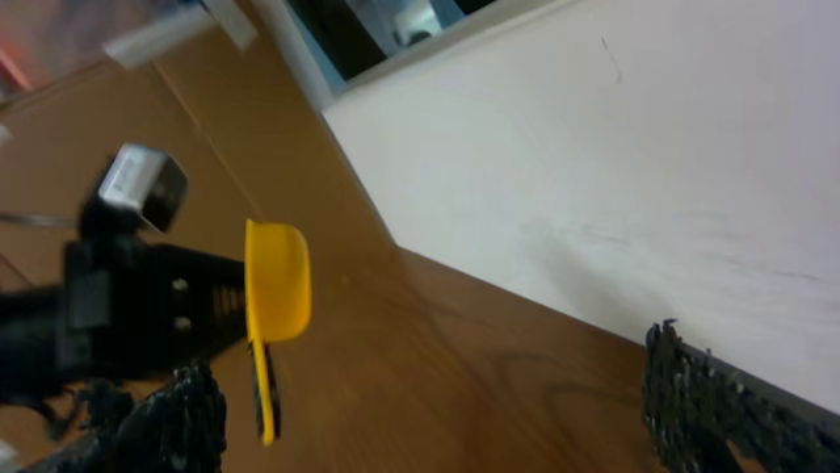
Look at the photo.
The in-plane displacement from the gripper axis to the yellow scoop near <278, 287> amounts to 6 centimeters left and 3 centimeters down.
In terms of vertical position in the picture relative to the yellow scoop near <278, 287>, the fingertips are further down.
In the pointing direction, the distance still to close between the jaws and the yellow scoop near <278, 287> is 10 centimeters.
